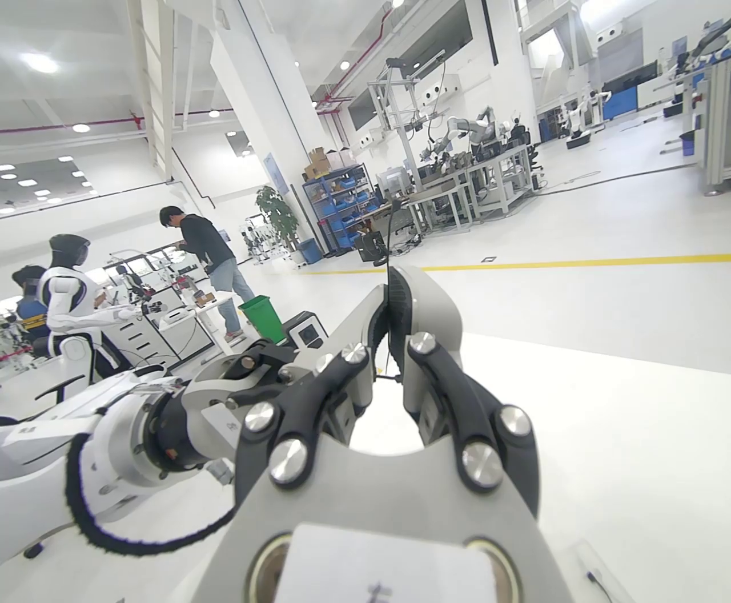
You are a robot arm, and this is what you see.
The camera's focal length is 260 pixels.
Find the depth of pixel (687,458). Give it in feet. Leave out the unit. 0.8
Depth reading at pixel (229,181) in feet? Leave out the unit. 19.3
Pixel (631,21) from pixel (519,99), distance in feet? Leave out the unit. 6.4
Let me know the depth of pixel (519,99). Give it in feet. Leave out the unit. 17.2
